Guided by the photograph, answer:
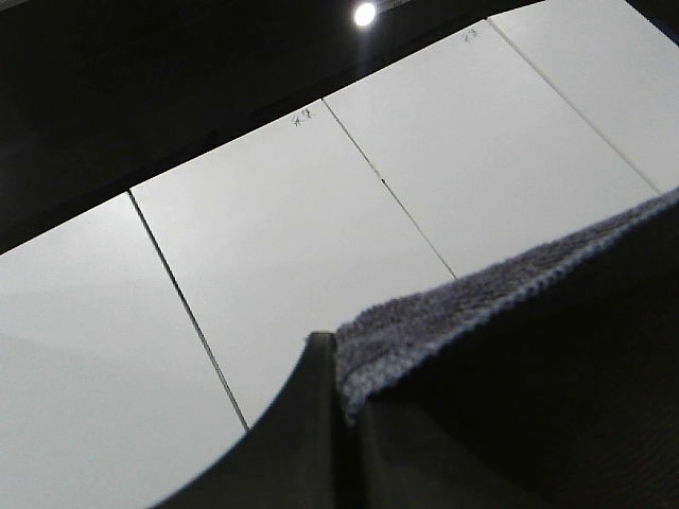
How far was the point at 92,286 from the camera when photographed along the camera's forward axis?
0.899 meters

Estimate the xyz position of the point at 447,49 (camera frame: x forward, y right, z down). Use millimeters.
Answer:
(1100, 229, -380)

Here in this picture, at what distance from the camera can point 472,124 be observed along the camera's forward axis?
1.031 m

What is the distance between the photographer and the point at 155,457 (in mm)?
803

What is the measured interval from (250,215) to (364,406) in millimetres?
883

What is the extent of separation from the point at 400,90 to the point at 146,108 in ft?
5.139

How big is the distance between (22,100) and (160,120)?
0.522 metres

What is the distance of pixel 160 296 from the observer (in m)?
0.895

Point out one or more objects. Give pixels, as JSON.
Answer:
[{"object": "towel", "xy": [466, 308]}]

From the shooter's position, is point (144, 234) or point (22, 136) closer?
point (144, 234)

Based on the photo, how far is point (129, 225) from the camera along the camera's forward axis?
0.944 meters

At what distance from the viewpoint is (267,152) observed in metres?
1.000

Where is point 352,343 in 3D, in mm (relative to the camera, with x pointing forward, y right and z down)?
(109, 3, 23)

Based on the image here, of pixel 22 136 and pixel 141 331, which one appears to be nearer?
pixel 141 331

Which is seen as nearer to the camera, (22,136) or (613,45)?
(613,45)

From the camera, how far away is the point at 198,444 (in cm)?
81.2

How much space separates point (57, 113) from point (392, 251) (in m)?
1.824

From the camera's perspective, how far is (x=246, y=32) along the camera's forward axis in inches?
88.09
